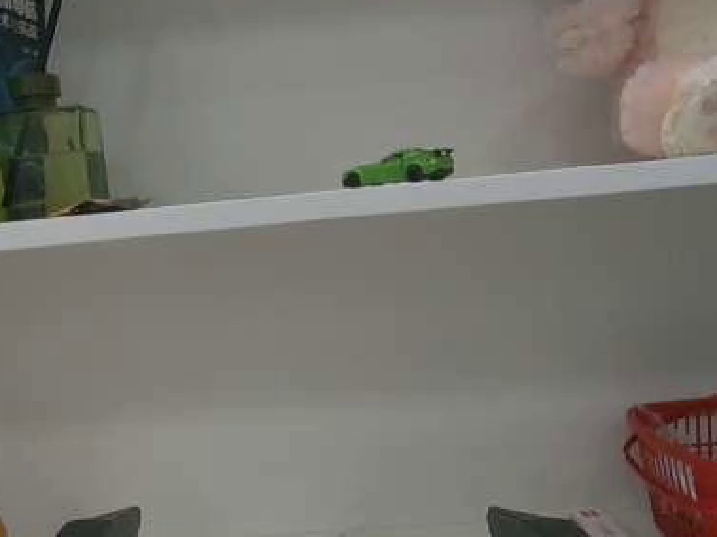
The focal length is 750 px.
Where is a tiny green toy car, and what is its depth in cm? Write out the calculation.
Location: (402, 169)
Edges: (348, 171), (453, 161)
Size in the image = √((453 − 348)² + (171 − 161)²) = 105 px
True size ≈ 7.6 cm
Distance from the camera = focal length × true size / size in the image = 750 × 7.6 / 105 = 54.3 cm
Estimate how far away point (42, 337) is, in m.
0.761
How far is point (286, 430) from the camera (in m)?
0.767
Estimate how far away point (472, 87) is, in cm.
69.3
